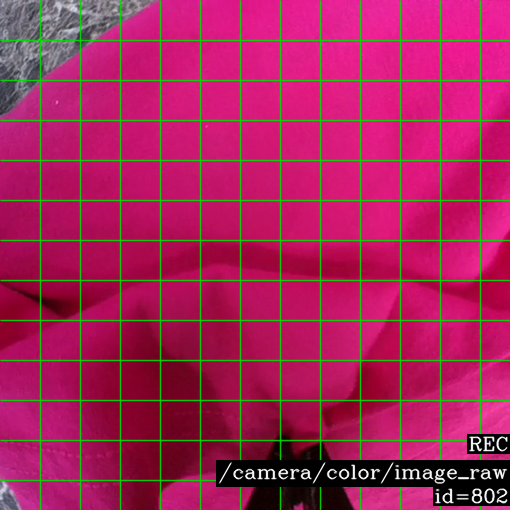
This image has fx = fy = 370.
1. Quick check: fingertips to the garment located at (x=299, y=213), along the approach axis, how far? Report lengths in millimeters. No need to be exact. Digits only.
17
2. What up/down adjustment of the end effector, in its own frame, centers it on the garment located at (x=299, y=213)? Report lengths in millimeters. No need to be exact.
up: 62
